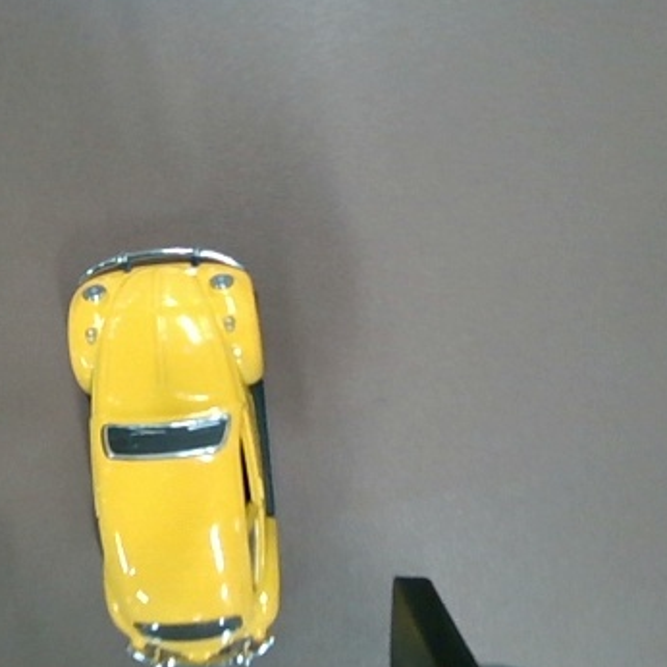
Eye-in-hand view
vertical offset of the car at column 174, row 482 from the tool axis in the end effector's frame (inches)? up by 0.9 in
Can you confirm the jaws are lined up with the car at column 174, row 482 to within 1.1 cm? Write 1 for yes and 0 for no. 0
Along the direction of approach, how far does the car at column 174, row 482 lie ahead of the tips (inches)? ~0.3 in
